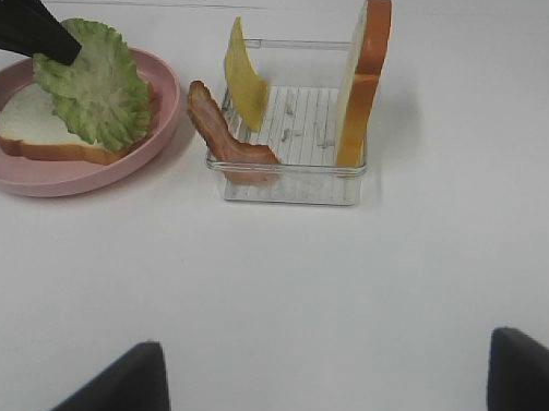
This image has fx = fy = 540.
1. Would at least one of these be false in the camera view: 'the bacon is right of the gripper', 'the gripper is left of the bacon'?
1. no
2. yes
2.
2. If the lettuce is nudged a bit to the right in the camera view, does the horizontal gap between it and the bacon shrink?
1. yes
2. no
1.
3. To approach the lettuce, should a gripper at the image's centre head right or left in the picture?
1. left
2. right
1.
